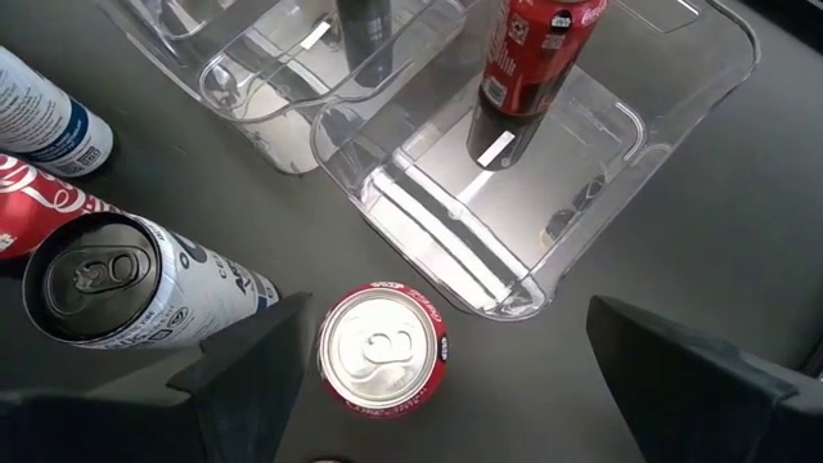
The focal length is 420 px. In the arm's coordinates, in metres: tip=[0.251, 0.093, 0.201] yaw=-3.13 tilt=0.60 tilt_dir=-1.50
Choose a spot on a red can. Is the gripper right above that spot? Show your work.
Red can: at (379, 350)
Spot straight below the gripper: (444, 318)
Offset right in the image: about -0.030 m
Offset up in the image: about -0.016 m
Image right, in the arm's axes = (cos(yaw), sin(yaw)) = (cos(-3.13), sin(-3.13)) = (-1.000, -0.012)
Image up, in the arm's axes = (-sin(yaw), cos(yaw)) = (0.012, -1.000)
Move = offset right * image right + offset up * image up = -0.030 * (-1.000, -0.012) + (-0.016) * (0.012, -1.000) = (0.030, 0.016) m
Target = tip + move = (0.251, 0.093) + (0.030, 0.016) = (0.281, 0.109) m
Distance to move = sqrt(0.030^2 + 0.016^2) = 0.034 m
Lined up (within 0.02 m)? 0.034 >= 0.02, so no
